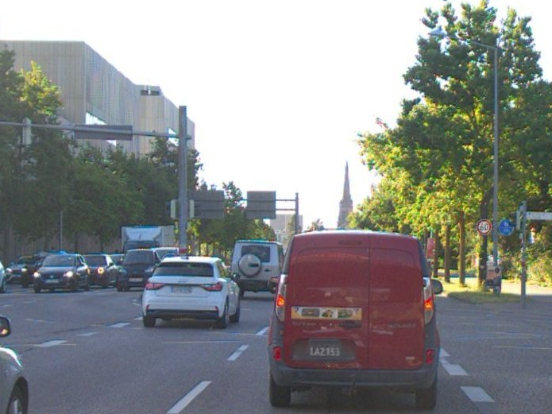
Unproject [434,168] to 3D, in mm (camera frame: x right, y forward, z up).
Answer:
(6861, 55247, 1619)

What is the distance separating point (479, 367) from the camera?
685 inches

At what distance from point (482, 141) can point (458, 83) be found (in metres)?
2.53

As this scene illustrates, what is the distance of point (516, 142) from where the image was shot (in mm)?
53711

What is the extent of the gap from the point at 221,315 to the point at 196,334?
10.6ft

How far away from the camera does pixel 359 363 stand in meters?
12.3

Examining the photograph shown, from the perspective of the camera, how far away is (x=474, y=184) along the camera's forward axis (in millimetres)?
55552

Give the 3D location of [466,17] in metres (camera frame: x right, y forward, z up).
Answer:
(8.51, 57.10, 8.07)

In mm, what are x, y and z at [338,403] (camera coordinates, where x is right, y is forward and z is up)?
(648, 13208, -1937)

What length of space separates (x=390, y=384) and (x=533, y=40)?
141 feet

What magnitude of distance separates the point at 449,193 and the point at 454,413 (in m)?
47.6

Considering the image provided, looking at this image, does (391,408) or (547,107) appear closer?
(391,408)

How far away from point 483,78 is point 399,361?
40.8 m

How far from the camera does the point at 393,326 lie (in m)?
12.4

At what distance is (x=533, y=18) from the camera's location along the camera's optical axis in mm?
52738

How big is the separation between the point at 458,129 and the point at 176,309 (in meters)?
30.0

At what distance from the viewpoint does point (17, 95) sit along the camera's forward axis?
76753mm

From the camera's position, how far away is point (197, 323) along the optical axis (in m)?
26.6

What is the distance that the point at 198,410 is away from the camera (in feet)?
40.8
